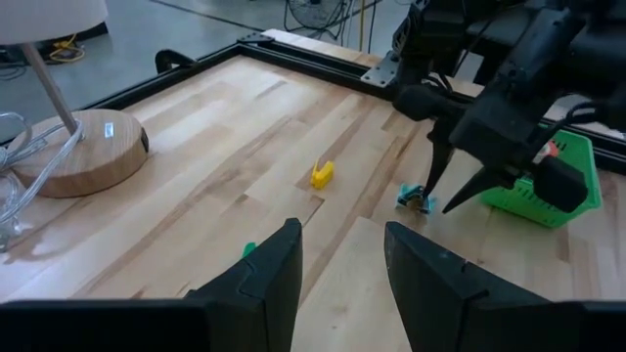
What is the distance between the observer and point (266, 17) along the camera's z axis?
10.133ft

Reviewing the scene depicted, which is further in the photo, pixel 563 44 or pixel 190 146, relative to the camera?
pixel 190 146

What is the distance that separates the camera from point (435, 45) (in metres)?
0.490

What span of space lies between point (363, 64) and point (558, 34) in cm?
43.4

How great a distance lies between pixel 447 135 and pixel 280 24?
3.021m

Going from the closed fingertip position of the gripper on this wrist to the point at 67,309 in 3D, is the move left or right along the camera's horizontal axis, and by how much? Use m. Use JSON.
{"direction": "left", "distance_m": 0.038}

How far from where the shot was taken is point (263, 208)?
368 mm

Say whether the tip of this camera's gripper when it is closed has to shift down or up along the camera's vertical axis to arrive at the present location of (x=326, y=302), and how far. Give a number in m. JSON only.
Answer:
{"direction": "down", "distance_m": 0.096}

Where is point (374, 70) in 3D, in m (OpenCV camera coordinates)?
(0.109, -0.202, 0.591)

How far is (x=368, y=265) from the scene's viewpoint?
324mm

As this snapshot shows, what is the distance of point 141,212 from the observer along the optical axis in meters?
0.353

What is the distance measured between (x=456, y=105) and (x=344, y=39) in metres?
2.531

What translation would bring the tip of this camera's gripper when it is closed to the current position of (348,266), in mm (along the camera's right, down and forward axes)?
(23, 70, 213)

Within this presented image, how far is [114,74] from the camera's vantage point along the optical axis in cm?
213.1

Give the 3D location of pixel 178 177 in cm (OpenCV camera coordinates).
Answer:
(-17.2, -0.2, 39.6)

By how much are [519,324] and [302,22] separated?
315.6 centimetres

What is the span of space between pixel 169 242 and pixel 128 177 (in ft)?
0.404

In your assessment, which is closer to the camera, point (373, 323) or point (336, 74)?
point (373, 323)

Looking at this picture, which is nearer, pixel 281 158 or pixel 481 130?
pixel 481 130

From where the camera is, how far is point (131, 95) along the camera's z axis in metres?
0.498

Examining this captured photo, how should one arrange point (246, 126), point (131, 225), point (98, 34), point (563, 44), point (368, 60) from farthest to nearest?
point (98, 34)
point (368, 60)
point (246, 126)
point (131, 225)
point (563, 44)

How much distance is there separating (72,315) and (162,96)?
1.849ft

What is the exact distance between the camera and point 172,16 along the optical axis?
9.912 ft

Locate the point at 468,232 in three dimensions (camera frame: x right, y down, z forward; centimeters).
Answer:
(17.4, 6.1, 36.1)

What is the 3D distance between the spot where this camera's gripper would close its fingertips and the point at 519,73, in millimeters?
236

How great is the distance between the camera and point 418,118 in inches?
13.50

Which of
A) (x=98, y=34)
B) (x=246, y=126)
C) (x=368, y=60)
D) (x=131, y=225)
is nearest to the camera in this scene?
(x=131, y=225)
